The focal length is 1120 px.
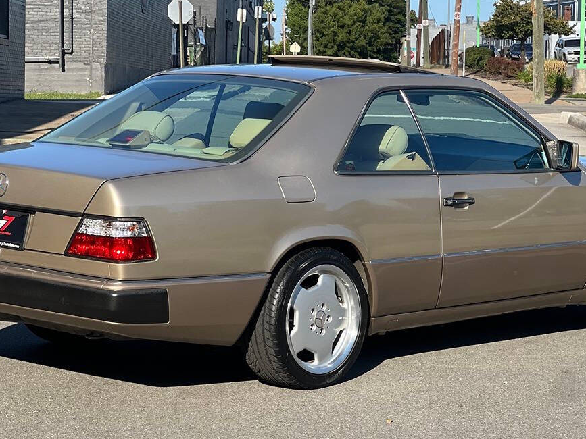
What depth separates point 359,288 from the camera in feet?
17.0

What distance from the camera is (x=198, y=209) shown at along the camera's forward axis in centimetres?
459

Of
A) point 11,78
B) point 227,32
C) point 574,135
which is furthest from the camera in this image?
point 227,32

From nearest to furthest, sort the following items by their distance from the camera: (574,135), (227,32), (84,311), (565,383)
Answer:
(84,311)
(565,383)
(574,135)
(227,32)

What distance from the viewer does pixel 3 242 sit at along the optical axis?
187 inches

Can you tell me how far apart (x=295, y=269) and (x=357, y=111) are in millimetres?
933

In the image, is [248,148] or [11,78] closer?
[248,148]

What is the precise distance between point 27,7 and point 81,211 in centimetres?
3042

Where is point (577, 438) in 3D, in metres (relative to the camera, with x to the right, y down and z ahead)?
(1.15, 0.89, 4.54)

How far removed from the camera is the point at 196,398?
4923 mm

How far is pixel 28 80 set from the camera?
33.6 meters

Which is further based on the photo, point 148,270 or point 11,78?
point 11,78

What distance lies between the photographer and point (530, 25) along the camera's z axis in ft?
195

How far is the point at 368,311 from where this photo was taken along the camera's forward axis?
209 inches

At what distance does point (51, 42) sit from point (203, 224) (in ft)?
101

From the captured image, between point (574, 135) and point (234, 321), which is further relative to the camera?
point (574, 135)

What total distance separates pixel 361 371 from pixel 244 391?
0.73 m

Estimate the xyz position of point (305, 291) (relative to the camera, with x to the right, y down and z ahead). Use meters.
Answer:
(0.06, 0.32, 4.99)

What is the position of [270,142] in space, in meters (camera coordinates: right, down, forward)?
(-0.10, -0.35, 5.00)

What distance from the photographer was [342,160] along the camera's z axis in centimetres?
520

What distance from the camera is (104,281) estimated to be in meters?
4.46

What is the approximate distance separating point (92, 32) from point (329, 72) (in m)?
29.6

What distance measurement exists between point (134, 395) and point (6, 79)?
67.6 feet
